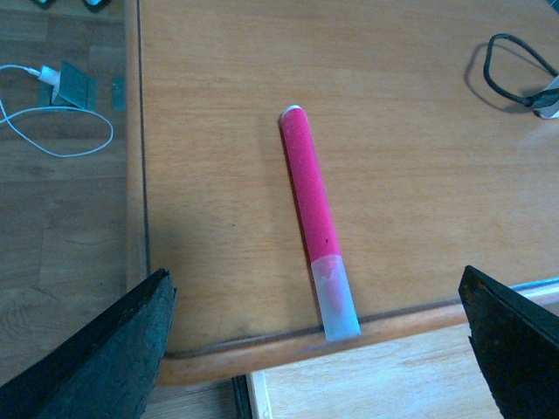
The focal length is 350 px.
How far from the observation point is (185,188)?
17.7 cm

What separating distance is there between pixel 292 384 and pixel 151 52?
1.019 feet

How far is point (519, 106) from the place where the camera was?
0.29 meters

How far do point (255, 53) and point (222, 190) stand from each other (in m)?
0.12

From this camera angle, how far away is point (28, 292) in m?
0.60

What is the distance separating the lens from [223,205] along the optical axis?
0.18 m

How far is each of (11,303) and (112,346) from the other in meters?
0.68

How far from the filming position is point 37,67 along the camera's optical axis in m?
0.85

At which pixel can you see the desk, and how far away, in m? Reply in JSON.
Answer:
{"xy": [410, 175], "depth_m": 0.219}

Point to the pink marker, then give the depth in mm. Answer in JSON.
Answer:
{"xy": [309, 201], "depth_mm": 176}

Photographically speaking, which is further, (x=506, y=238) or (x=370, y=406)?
(x=370, y=406)

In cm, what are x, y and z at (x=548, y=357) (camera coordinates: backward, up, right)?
(-7.0, -2.9, 5.4)

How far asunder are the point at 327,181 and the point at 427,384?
0.951ft

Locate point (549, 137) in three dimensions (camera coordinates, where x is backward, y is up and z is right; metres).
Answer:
(-0.281, 0.062, 0.220)

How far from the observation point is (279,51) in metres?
0.25

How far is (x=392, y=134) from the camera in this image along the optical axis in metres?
0.23

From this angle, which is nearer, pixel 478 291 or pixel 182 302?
pixel 478 291

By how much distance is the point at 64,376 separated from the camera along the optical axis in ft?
0.20
